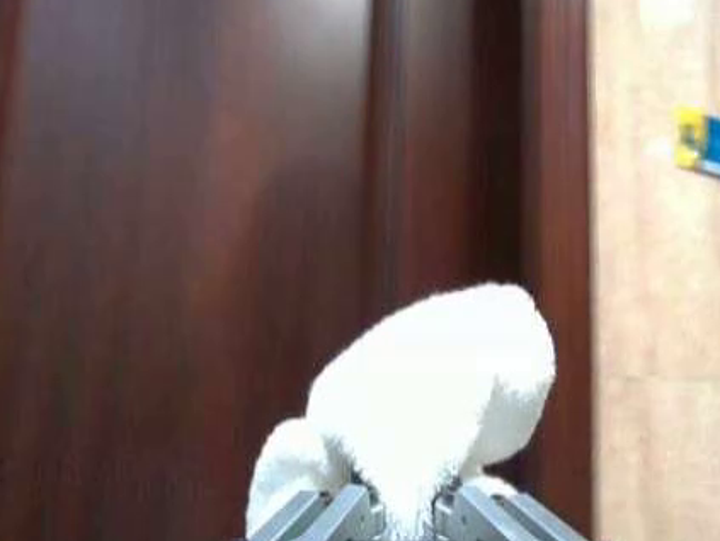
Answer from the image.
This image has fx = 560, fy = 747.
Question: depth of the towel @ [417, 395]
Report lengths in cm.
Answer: About 18.2 centimetres.

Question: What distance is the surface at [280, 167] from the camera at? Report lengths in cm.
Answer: About 50.8 centimetres from the camera.

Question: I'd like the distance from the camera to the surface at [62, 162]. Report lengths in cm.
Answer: It's 44.9 centimetres away.

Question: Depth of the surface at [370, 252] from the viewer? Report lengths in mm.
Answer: The depth is 521 millimetres.

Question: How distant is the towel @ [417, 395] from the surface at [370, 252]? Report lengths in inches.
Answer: About 13.5 inches apart.

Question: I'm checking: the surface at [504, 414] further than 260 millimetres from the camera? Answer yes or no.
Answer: no

